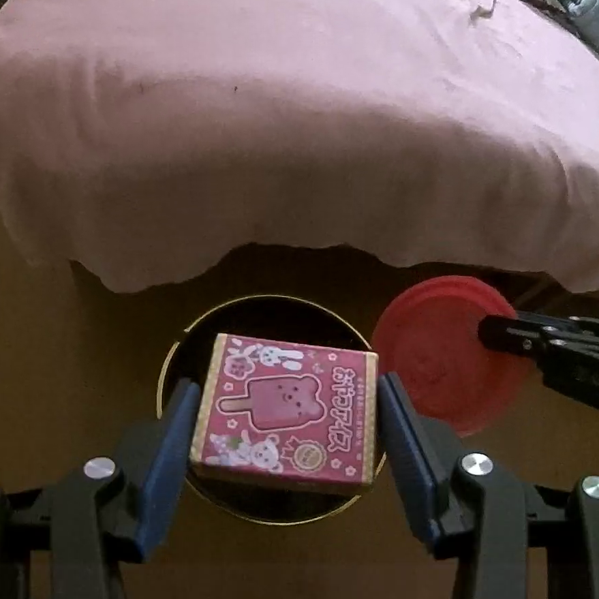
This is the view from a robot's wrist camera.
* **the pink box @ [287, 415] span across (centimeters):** 5
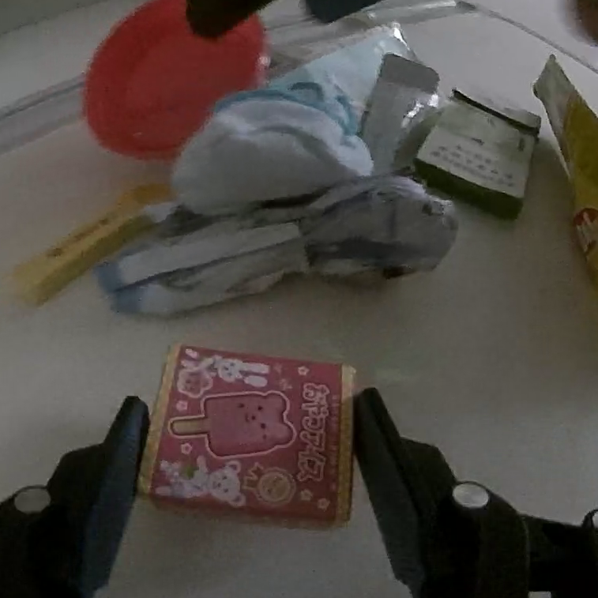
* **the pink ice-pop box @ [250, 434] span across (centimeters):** 5
